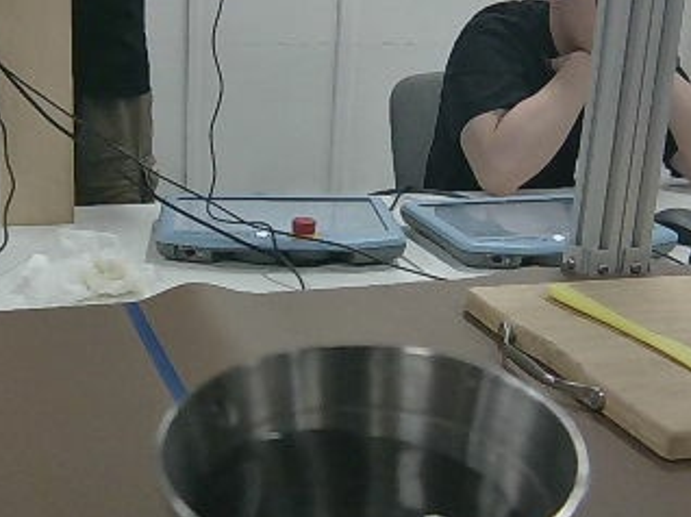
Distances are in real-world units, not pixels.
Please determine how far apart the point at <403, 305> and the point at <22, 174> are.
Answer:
About 0.68 m
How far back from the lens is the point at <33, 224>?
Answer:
About 1.27 m
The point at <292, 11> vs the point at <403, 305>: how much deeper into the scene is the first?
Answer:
About 1.93 m
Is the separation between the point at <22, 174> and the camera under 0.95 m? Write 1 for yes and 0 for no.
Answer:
0
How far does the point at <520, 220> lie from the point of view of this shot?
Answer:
About 1.32 m
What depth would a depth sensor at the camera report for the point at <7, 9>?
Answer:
About 1.20 m
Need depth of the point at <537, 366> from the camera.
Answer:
About 0.63 m
